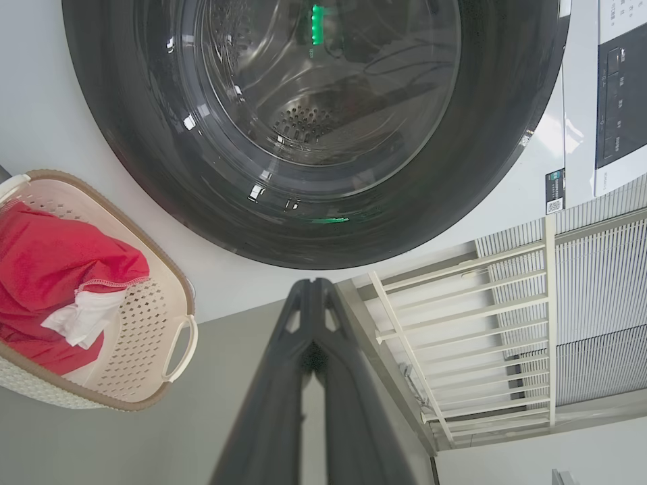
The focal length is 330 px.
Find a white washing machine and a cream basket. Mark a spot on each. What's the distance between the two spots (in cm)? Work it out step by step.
White washing machine: at (319, 136), depth: about 42.9 cm
Cream basket: at (124, 381), depth: about 44.2 cm
Difference in the image plane: about 42.3 cm
Depth difference = 44.2 - 42.9 = 1.3 cm
Distance = sqrt(difference in the image plane^2 + depth difference^2) = sqrt(42.3^2 + 1.3^2) = 42.3 cm
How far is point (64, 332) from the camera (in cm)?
36.5
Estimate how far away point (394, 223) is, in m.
0.424
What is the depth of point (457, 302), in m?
1.734
